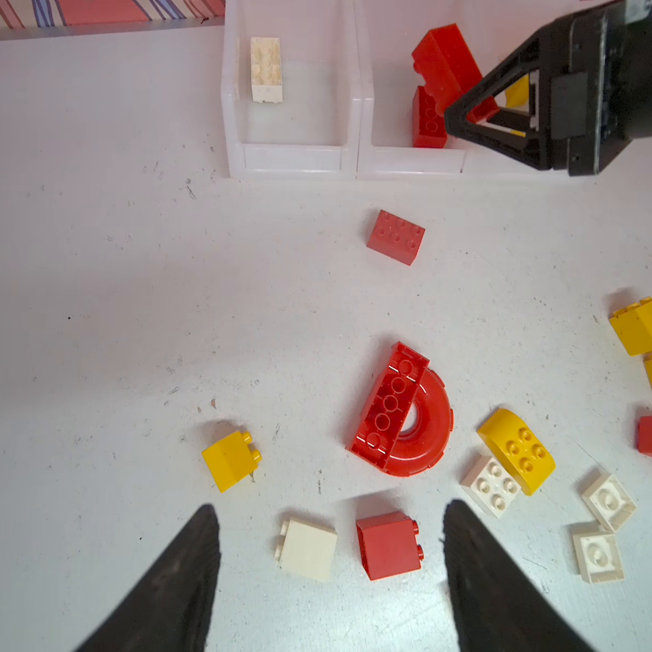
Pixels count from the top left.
Operator: Identify whether the white lego is left or right of the gripper in the image.
Robot: left
Operator: Project the fingertip-to-white lego vector onto the approach axis: how long is it (mm)? Digits only.
Robot: 109
Operator: camera image wise should i go up or down to be aiming at the white lego
Robot: down
